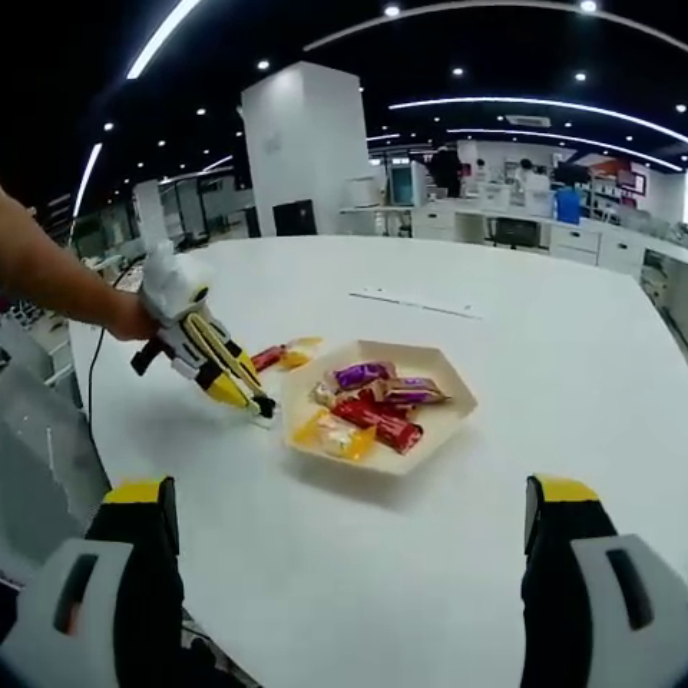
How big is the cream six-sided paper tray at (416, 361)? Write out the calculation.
True span ≈ 20.5 cm
Edges: (281, 396), (466, 417)
Span in the image = sqrt((466 - 281)^2 + (417 - 396)^2) = 186 px
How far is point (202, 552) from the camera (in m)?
0.194
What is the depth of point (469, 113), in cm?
433.2
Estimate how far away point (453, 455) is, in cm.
27.0
